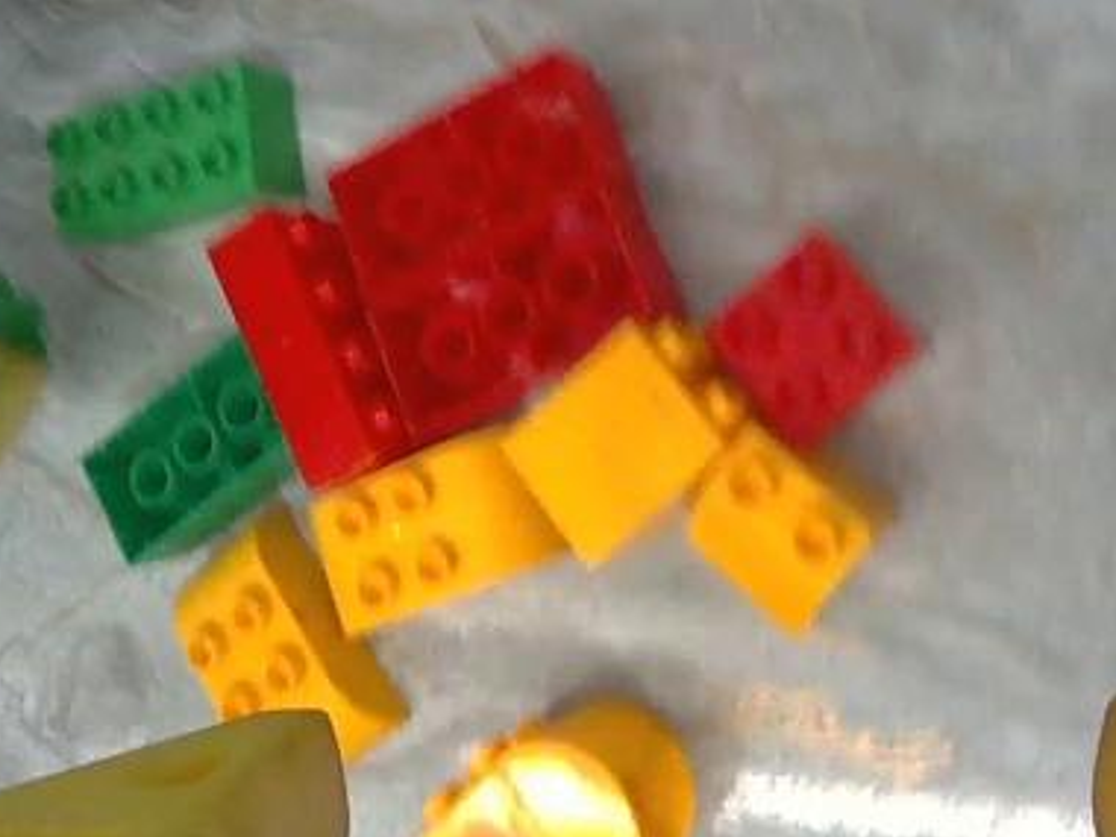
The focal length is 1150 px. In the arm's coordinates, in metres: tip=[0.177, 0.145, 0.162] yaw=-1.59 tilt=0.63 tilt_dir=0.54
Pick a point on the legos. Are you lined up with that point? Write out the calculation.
Legos: at (486, 283)
Where the gripper would land if lowered vertically: (983, 553)
Gap right in the picture ≈ -0.100 m
Gap up in the picture ≈ 0.059 m
Picture right, in the arm's axes = (cos(yaw), sin(yaw)) = (cos(-1.59), sin(-1.59)) = (-0.019, -1.000)
Picture up, in the arm's axes = (-sin(yaw), cos(yaw)) = (1.000, -0.019)
Move = gap right × picture right + gap up × picture up = -0.100 × (-0.019, -1.000) + 0.059 × (1.000, -0.019) = (0.061, 0.099) m
Goal = tip + move = (0.177, 0.145) + (0.061, 0.099) = (0.238, 0.244) m
Distance to move = √(0.061² + 0.099²) = 0.116 m
Lined up (within 0.02 m)? 0.116 ≥ 0.02, so no
